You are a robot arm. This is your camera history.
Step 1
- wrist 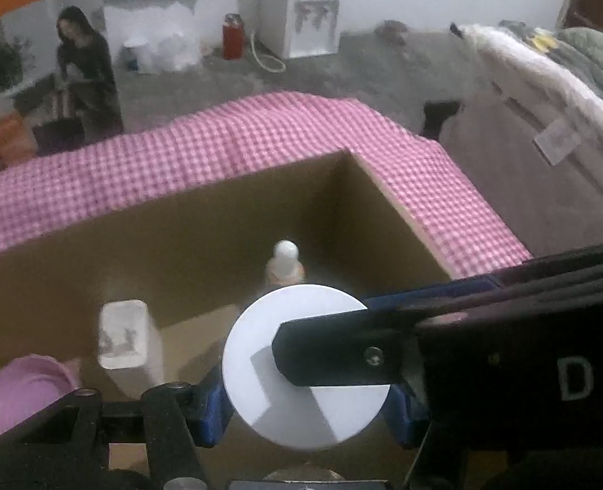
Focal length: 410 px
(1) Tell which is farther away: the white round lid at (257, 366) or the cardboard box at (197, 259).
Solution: the cardboard box
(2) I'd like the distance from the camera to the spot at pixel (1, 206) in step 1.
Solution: roughly 0.291 m
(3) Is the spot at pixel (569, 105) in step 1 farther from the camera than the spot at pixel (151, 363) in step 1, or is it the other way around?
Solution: the spot at pixel (569, 105) in step 1
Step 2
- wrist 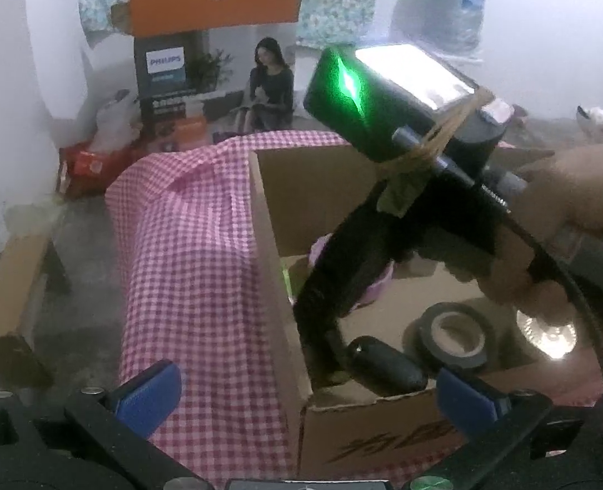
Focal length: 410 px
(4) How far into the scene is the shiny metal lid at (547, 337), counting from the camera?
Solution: roughly 0.257 m
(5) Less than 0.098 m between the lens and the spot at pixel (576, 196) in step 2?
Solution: no
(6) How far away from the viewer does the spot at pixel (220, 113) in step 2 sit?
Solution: roughly 1.060 m
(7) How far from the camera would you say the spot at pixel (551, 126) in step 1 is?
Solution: roughly 0.477 m
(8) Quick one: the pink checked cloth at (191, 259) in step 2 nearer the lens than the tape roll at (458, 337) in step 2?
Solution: no
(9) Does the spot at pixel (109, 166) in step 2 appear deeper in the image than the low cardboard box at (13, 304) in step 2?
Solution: yes
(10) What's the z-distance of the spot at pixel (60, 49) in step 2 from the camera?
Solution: roughly 1.098 m
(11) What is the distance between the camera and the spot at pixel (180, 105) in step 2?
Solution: roughly 1.007 m
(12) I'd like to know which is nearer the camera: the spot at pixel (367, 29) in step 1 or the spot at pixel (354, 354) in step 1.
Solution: the spot at pixel (354, 354) in step 1
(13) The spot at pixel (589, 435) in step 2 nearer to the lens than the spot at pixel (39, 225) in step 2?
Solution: yes
